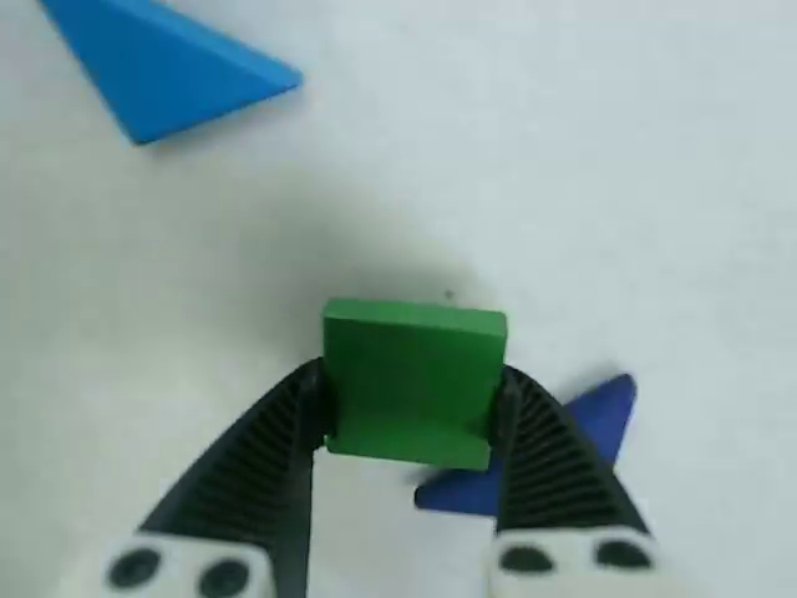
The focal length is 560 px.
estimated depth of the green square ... 112mm
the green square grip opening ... 34mm
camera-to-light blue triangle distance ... 97mm
